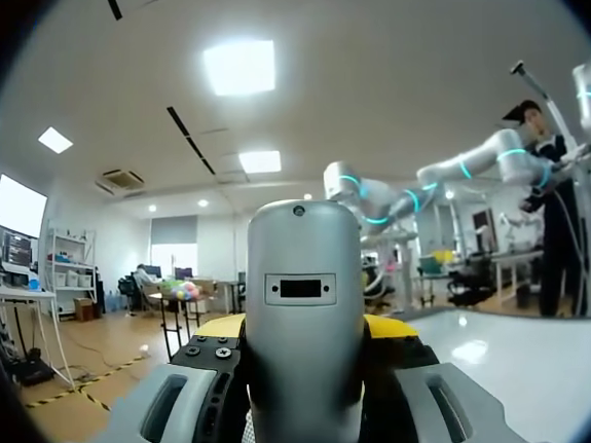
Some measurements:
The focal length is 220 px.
Relative to the camera, the surface at <311, 60> sits at a depth of 157 cm.
Of the surface at <456, 236> and the surface at <230, 324>, the one farther from the camera is the surface at <456, 236>.
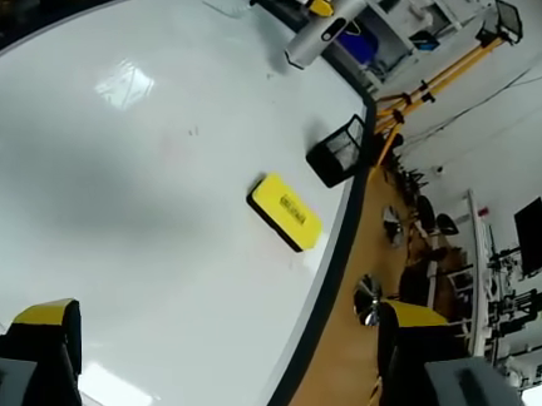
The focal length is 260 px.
Relative to the camera, the surface at <191, 323> sits at a depth of 25 cm.
Of the surface at <361, 239> and the surface at <103, 353>, the one farther from the camera is the surface at <361, 239>.
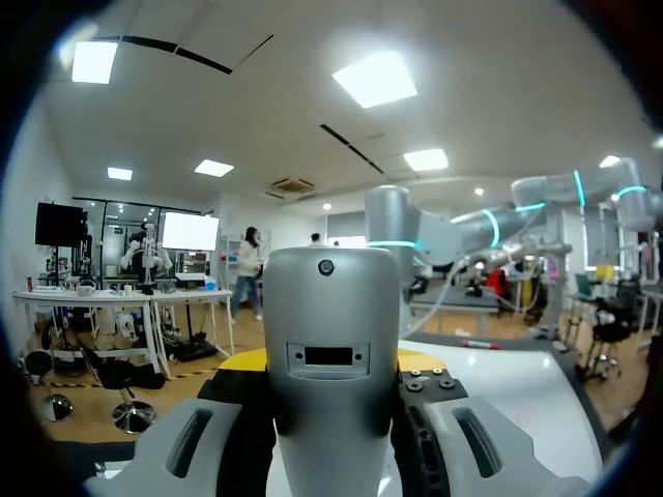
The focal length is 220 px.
Relative to the camera, the surface at <333, 156> sits at a depth of 317 cm.
Of the surface at <463, 103> and the surface at <238, 241>, the one farther from the camera is the surface at <238, 241>.
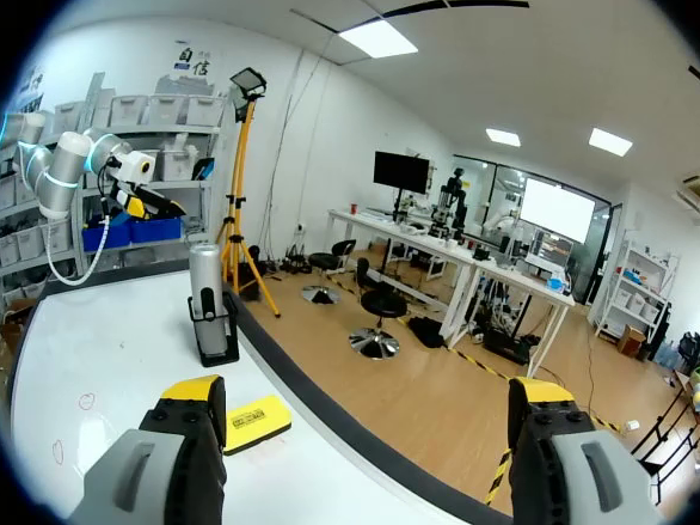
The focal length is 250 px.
Relative to the camera, the surface at <338, 238> sits at a depth of 345 cm.
Of the surface at <295, 353> and the surface at <252, 163>, the one farther from the camera is the surface at <252, 163>.
